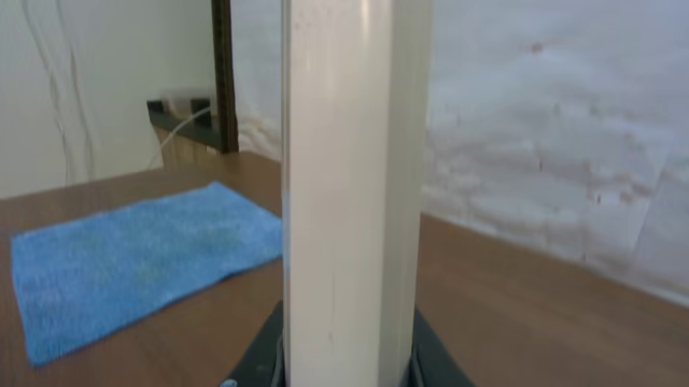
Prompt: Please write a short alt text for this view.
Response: A pale upright object in front of a brown surface with a blue cloth.

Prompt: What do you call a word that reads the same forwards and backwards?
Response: It is called a palindrome.

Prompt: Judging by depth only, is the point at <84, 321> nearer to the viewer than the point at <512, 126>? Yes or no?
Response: yes

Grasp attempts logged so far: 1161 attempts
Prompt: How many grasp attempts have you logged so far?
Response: I have logged 1161 grasp attempts so far.

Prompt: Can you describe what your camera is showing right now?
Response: A tall, pale, smooth object stands upright close to the camera, hiding much of a brown surface with a blue cloth lying on it and a rough whitish wall behind.

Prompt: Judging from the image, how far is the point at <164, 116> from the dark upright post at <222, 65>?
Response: around 0.610 m

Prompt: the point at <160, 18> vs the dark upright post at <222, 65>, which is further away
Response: the point at <160, 18>

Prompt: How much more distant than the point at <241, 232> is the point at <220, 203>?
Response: around 0.092 m

